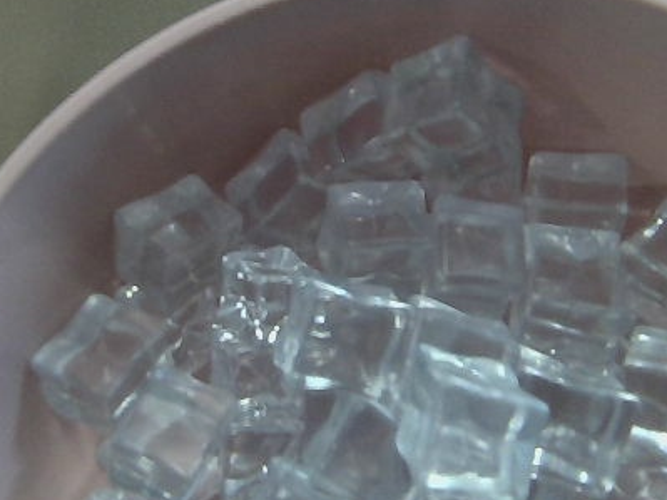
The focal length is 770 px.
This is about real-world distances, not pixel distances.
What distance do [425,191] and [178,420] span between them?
76mm

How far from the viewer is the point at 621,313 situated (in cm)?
17.6

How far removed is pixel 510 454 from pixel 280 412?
0.05 metres

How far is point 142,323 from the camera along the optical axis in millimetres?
180

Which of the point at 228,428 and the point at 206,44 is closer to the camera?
the point at 206,44

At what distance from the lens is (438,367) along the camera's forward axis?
0.17 meters

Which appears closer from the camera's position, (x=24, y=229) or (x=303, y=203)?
(x=24, y=229)

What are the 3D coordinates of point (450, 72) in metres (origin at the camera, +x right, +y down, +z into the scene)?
(0.025, -0.037, 0.163)

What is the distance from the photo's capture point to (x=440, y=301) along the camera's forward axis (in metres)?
0.18

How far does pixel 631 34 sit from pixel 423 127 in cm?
4.5

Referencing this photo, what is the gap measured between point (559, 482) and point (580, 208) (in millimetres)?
60

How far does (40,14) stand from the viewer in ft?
0.73

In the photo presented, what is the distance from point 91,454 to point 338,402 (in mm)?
61

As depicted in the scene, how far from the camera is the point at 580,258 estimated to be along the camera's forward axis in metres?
0.18

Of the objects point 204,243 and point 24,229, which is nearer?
point 24,229

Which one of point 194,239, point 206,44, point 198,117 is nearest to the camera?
point 206,44

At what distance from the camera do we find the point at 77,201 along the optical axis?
0.15m

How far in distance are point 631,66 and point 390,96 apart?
0.05 m

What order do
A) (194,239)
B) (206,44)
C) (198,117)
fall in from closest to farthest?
(206,44)
(198,117)
(194,239)

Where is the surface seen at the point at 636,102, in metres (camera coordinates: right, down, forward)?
(0.064, -0.031, 0.168)

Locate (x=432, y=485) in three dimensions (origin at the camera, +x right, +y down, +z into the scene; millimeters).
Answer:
(19, 46, 157)

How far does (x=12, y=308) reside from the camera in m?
0.15

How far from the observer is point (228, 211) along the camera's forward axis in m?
0.18
